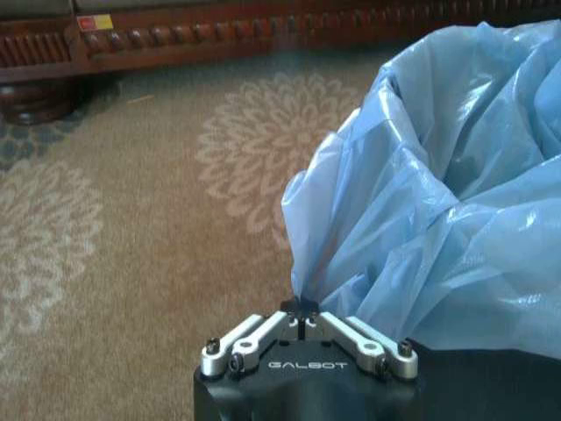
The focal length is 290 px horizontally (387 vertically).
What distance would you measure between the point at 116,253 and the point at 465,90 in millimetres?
474

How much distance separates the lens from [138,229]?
0.463 meters

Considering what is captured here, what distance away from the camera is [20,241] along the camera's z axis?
1.442 ft

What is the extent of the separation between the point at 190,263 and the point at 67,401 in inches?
7.24

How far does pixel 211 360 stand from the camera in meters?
0.115

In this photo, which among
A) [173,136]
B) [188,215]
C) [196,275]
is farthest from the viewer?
[173,136]

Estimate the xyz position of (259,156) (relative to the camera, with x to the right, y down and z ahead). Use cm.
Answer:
(-5.3, -8.5, 57.3)

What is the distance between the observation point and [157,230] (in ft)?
1.524

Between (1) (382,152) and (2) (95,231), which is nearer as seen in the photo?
(1) (382,152)

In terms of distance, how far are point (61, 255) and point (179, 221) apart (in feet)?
0.567

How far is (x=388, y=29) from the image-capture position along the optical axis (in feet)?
2.265

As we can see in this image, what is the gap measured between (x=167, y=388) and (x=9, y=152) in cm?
51.6

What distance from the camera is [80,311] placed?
382mm

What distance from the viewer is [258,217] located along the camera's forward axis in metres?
0.486

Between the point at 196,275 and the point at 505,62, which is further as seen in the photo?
the point at 196,275

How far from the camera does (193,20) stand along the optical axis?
0.570m

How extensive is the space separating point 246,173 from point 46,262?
328 mm

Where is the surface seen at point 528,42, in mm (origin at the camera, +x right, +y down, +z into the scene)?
(199, -105, 235)

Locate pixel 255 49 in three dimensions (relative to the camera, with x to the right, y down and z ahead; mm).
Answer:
(-67, -274, 639)

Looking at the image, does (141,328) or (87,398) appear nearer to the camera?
(87,398)

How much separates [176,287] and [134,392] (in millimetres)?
112

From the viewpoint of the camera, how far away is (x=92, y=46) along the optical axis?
541 mm

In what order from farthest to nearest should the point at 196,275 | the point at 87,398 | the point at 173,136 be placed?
the point at 173,136 > the point at 196,275 > the point at 87,398
